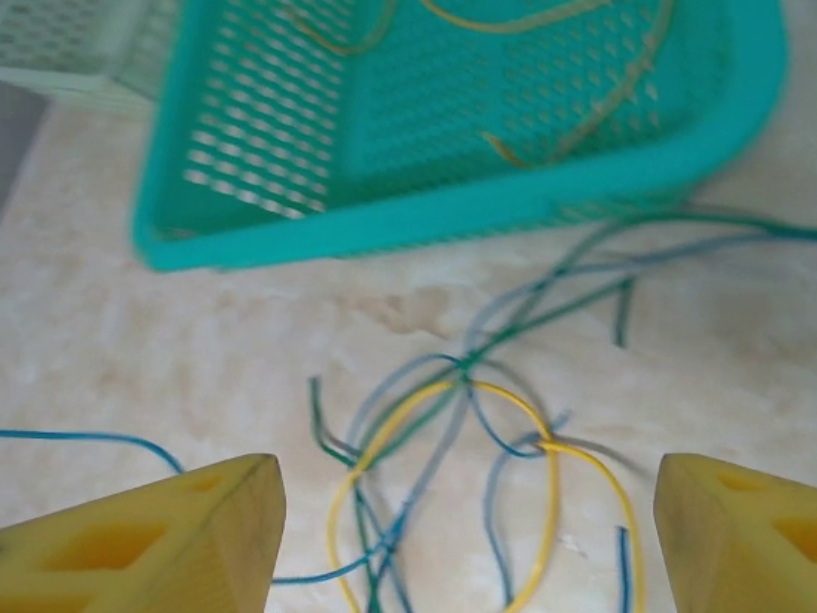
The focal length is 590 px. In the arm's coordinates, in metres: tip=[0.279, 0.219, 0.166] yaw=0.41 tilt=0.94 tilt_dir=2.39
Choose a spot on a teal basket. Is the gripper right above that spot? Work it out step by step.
Teal basket: at (295, 151)
Spot straight below the gripper: (669, 490)
Offset right in the image ~ -0.169 m
Offset up in the image ~ 0.178 m
Image right, in the arm's axes = (cos(yaw), sin(yaw)) = (cos(0.41), sin(0.41)) = (0.917, 0.399)
Image up, in the arm's axes = (-sin(yaw), cos(yaw)) = (-0.399, 0.917)
Move = offset right * image right + offset up * image up = -0.169 * (0.917, 0.399) + 0.178 * (-0.399, 0.917) = (-0.226, 0.096) m
New position = tip + move = (0.279, 0.219) + (-0.226, 0.096) = (0.053, 0.315) m
Length of the move = sqrt((-0.226)**2 + 0.096**2) = 0.246 m
Lined up (within 0.02 m)? 0.246 >= 0.02, so no
